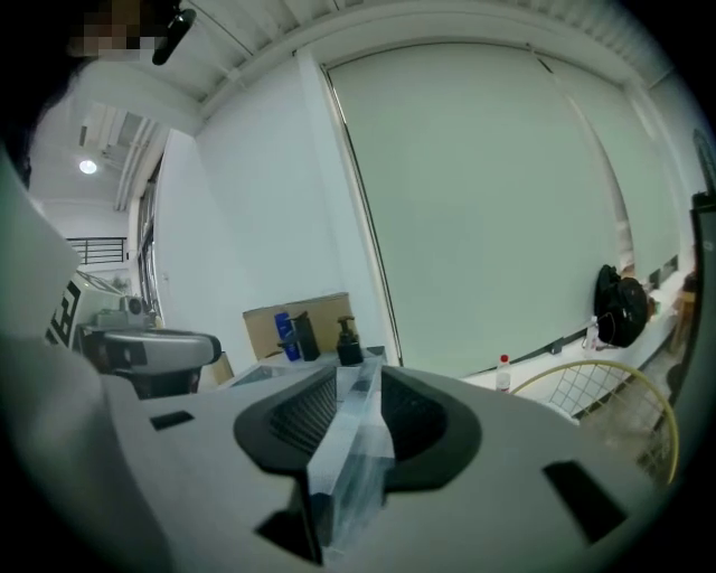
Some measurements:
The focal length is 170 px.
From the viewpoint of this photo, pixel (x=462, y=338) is 65.9cm away.
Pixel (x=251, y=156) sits 69.4cm from the camera.
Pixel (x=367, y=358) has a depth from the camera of 48.0cm.
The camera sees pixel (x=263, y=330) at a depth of 72.9cm.
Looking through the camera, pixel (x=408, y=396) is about 7.7cm away.
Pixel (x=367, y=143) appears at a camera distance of 67.9cm.
